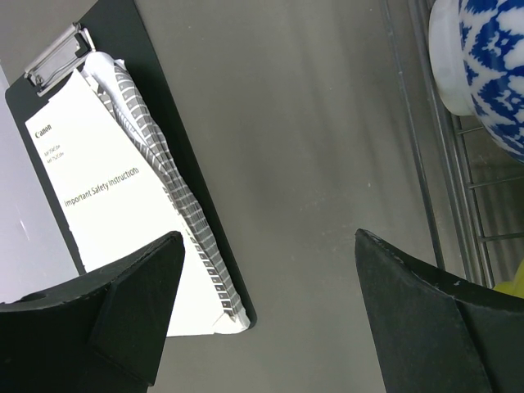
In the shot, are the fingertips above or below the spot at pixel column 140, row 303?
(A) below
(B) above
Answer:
(B)
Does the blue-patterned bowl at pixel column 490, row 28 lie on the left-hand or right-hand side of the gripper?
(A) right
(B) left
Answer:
(A)
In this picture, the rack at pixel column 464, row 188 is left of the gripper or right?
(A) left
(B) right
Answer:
(B)
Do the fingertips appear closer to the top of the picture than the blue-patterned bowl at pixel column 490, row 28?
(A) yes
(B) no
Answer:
(B)
